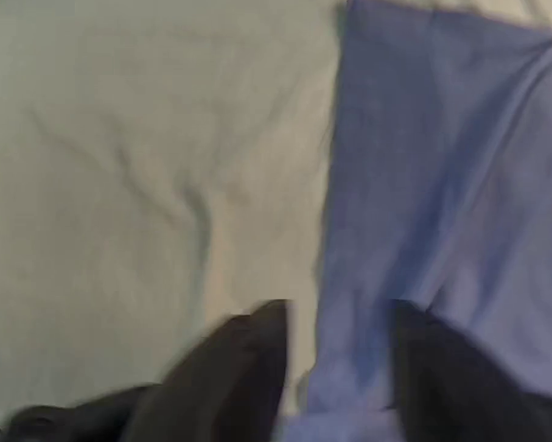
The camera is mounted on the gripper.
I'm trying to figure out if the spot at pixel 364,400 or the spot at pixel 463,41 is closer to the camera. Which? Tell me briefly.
Should be the spot at pixel 364,400.
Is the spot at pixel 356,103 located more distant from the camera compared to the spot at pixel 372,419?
Yes
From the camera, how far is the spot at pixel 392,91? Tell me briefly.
Depth: 26.8 cm.
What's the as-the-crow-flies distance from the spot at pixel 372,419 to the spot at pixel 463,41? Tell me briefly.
I get 35.3 cm.
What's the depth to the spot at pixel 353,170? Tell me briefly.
About 24.3 cm.
